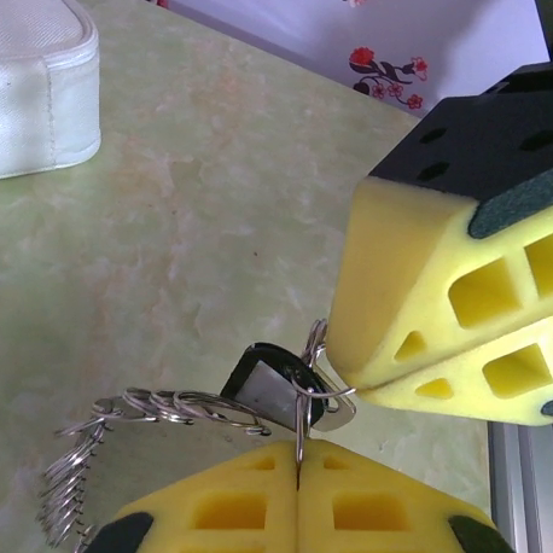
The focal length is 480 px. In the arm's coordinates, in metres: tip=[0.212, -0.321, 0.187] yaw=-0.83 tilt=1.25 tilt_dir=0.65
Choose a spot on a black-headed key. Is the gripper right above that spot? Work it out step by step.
Black-headed key: at (263, 365)
Where the gripper would land: below the image
Offset right in the image ≈ -0.011 m
Offset up in the image ≈ 0.004 m
Image right, in the arm's axes = (cos(yaw), sin(yaw)) = (cos(-0.83), sin(-0.83)) = (0.675, -0.738)
Image up, in the arm's axes = (-sin(yaw), cos(yaw)) = (0.738, 0.675)
Move = offset right · image right + offset up · image up = -0.011 · (0.675, -0.738) + 0.004 · (0.738, 0.675) = (-0.004, 0.011) m
Target = tip + move = (0.212, -0.321) + (-0.004, 0.011) = (0.208, -0.310) m
Distance to move = √((-0.004)² + 0.011²) = 0.012 m
Lined up (within 0.02 m)? 0.012 < 0.02, so yes
